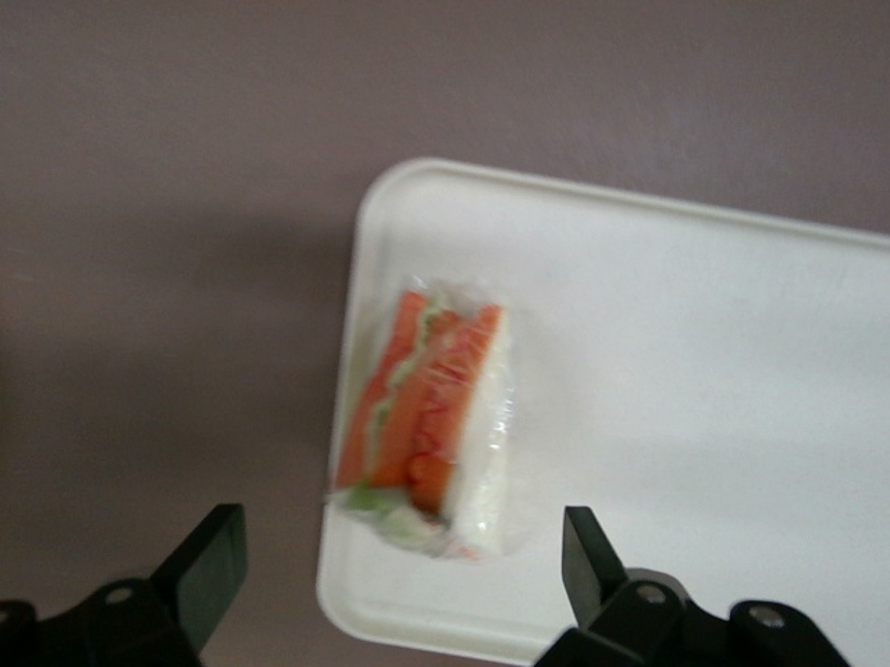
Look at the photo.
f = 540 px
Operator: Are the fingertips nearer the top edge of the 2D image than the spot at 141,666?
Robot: Yes.
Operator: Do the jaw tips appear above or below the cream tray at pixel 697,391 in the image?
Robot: The jaw tips appear below the cream tray at pixel 697,391 in the image.
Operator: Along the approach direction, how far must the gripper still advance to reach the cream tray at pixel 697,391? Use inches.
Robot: The cream tray at pixel 697,391: 4.6 in.
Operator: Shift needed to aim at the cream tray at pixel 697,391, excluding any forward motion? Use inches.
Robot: Correction is 5.6 in to the right and 0.3 in up.
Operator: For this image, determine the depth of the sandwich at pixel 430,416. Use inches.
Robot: It's roughly 9.5 in from the lens.
